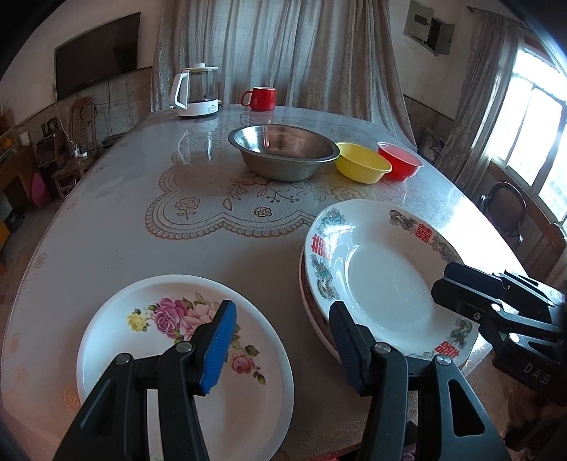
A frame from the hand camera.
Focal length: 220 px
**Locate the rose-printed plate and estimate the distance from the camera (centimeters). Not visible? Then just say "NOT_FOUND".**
(257, 407), 11.3 centimetres

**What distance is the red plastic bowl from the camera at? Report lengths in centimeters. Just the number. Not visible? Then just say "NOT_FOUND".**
35.8

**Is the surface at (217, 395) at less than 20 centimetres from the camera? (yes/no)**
Yes

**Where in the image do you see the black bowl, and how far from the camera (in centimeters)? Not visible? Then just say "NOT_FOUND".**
NOT_FOUND

